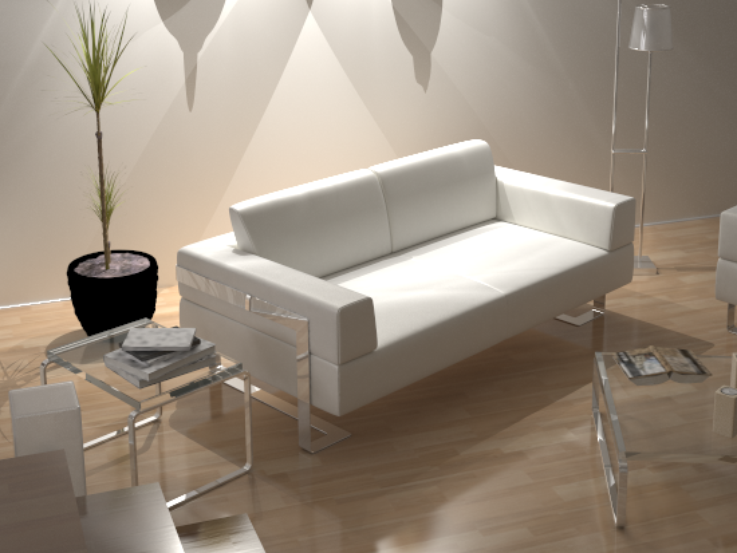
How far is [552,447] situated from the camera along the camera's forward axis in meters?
4.19

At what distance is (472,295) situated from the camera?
14.7 feet

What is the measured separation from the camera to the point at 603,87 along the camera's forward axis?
20.1 feet

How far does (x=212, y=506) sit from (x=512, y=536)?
949mm

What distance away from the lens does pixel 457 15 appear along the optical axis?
18.7ft

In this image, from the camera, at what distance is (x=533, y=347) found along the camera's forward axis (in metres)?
4.99

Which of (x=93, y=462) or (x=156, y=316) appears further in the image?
(x=156, y=316)

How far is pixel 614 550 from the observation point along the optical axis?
11.9 ft

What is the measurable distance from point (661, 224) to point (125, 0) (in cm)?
319

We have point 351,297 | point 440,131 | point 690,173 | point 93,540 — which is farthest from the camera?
point 690,173

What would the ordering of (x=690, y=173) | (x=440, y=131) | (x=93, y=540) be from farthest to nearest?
1. (x=690, y=173)
2. (x=440, y=131)
3. (x=93, y=540)

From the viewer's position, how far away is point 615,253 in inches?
197

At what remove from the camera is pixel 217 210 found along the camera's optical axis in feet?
18.4

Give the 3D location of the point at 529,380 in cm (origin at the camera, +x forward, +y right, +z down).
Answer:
(469, 63, 40)

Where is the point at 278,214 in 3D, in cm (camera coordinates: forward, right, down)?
(447, -34, -24)

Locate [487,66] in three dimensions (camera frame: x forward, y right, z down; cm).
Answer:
(586, 60, -106)

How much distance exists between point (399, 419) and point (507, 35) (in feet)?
7.66

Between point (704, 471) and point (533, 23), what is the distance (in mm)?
2675

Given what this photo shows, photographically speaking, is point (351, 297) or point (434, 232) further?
point (434, 232)

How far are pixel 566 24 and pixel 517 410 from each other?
7.74 ft

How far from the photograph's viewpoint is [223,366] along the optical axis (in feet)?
12.7

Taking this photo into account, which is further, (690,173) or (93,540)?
(690,173)

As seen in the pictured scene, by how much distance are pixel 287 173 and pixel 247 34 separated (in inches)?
28.2
